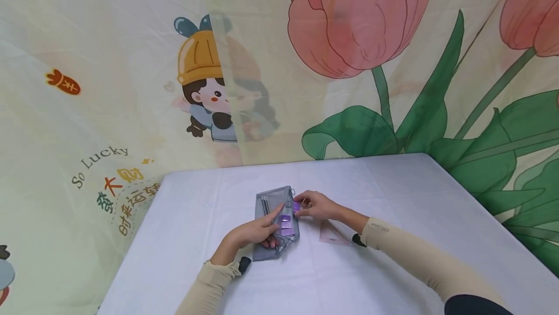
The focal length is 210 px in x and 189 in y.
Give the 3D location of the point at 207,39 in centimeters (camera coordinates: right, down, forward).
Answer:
(-16.1, -28.7, 45.1)

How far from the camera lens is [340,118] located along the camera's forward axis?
24.20 inches

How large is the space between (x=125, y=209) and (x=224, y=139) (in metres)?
0.410

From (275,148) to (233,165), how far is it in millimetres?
183

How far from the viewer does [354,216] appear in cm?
46.4

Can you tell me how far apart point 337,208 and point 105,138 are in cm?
65.2

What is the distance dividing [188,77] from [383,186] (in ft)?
2.207

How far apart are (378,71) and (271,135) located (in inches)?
13.83

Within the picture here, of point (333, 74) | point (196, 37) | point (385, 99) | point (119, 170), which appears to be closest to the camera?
point (196, 37)

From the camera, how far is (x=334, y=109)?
1.927ft

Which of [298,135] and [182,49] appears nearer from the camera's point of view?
[182,49]

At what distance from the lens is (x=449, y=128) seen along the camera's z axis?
686mm

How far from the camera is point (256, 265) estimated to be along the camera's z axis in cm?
49.0

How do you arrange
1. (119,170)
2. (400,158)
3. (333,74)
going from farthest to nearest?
(400,158) → (119,170) → (333,74)

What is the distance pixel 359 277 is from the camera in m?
0.461

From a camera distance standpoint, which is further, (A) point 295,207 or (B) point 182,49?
(A) point 295,207

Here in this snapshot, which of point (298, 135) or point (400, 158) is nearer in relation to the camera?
point (298, 135)

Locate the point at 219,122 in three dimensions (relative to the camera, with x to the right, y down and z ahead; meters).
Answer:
(-0.182, -0.115, 0.612)

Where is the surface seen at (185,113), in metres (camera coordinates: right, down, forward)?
(-0.281, -0.143, 0.606)

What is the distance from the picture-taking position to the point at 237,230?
1.479ft

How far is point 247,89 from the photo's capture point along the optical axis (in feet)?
1.739

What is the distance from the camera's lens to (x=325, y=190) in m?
0.657

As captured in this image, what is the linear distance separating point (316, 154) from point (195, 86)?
45.7cm
